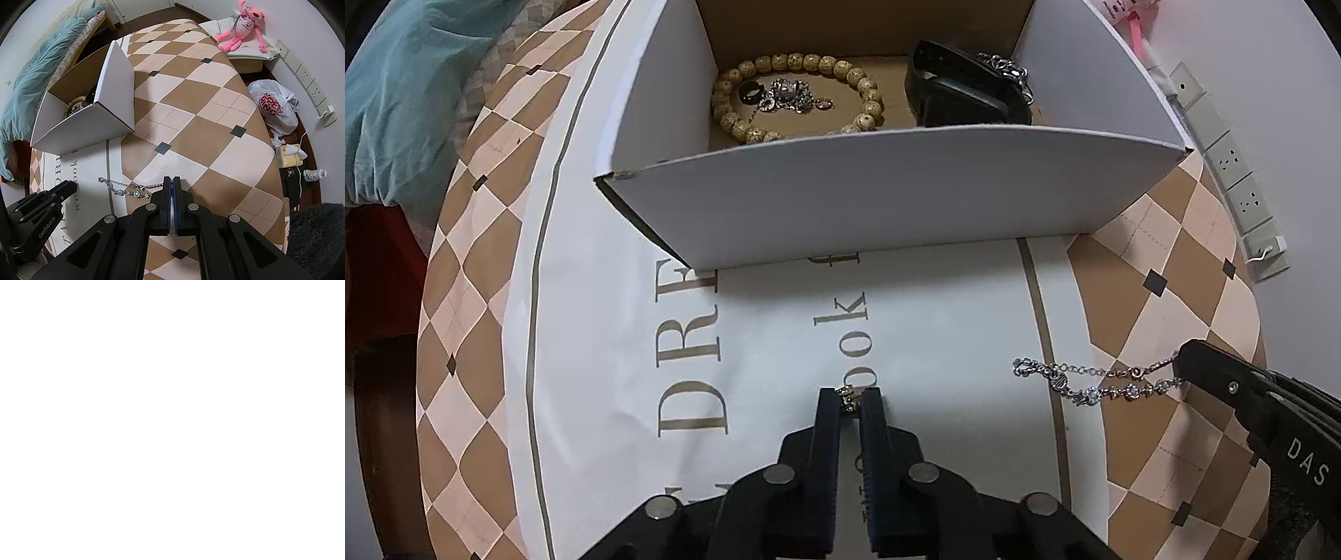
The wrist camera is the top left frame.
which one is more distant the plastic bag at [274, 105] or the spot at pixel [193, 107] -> The plastic bag at [274, 105]
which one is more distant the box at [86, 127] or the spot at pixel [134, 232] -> The box at [86, 127]
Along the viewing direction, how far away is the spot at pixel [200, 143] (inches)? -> About 5.4 inches
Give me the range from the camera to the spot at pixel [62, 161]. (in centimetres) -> About 18.4 centimetres
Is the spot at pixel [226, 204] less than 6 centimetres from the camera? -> No
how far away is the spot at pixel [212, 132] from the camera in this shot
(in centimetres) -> About 13.6 centimetres
